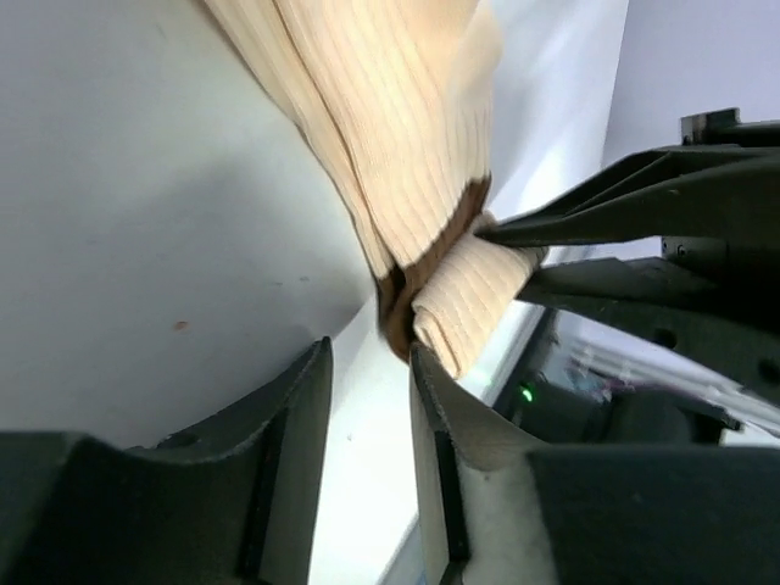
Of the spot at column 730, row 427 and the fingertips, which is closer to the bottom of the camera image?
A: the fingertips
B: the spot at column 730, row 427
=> B
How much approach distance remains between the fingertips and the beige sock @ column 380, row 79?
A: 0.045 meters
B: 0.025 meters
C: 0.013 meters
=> A
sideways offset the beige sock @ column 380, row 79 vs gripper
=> 0.003 meters right
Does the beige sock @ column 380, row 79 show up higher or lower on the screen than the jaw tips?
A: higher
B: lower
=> A
